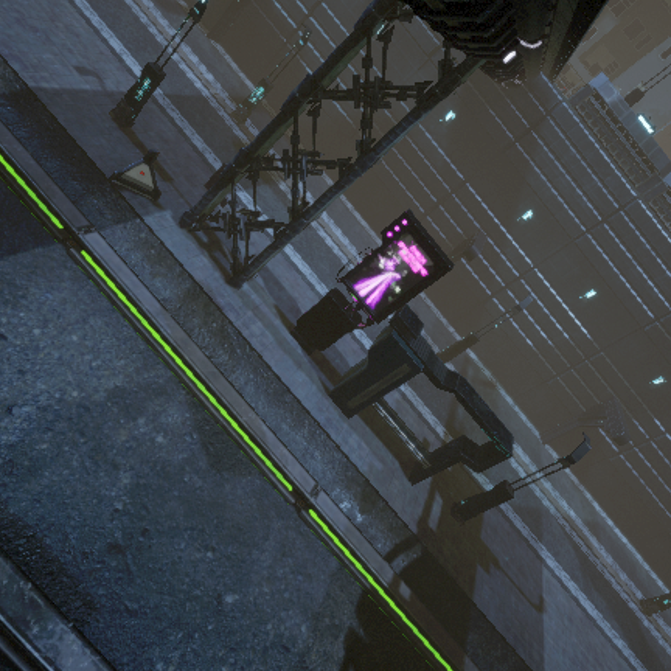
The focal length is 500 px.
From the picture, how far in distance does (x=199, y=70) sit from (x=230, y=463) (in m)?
19.2

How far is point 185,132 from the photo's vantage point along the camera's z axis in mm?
20001

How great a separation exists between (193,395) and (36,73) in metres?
11.3

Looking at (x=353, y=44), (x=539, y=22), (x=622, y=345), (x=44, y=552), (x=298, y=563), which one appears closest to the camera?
(x=539, y=22)

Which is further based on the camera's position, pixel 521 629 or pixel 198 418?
pixel 521 629

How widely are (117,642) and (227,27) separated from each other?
27.8m

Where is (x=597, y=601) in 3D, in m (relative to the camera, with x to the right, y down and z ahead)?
(12.28, 12.25, 23.45)

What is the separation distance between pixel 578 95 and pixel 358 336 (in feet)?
52.2

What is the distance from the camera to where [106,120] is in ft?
55.7

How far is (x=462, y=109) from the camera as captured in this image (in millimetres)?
24140

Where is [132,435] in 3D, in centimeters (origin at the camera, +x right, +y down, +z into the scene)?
(-495, 239, 1317)

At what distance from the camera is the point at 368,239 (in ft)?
89.6

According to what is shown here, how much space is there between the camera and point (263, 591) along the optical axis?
13464 mm

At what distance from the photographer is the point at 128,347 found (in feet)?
47.2

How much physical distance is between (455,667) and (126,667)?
386 inches

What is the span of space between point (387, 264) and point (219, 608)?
10.1 meters

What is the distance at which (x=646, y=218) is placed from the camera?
901 inches

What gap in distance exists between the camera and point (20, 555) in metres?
10.4

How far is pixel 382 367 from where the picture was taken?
16.3 meters

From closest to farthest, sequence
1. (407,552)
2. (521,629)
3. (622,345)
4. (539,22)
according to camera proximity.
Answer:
(539,22) < (407,552) < (521,629) < (622,345)

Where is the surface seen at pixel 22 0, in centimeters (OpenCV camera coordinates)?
(-1078, -1168, 1718)

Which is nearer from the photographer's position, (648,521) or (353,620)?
(353,620)
